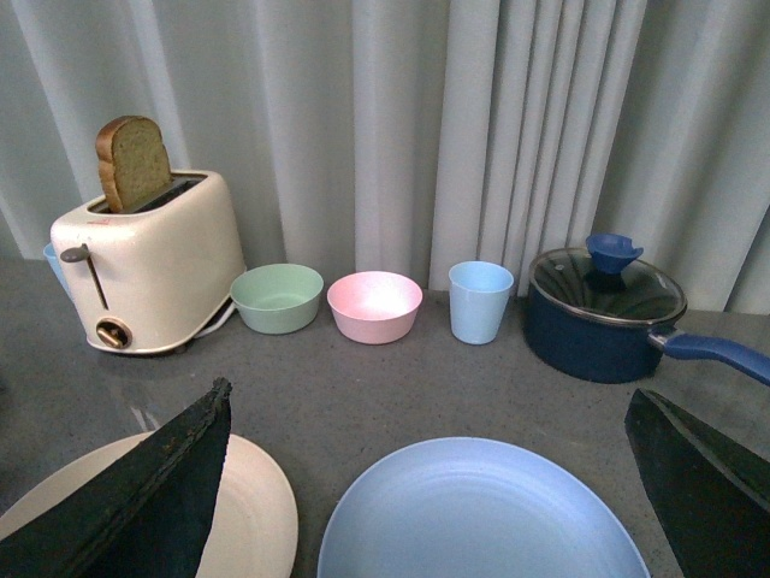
Turning the image 90 degrees clockwise, in which half would the cream plate near column 259, row 511 land, top or bottom?
Answer:
top
Which half of the photo could you skip when looking for the part of the cream plate near column 259, row 511, left or right?
Answer:
right
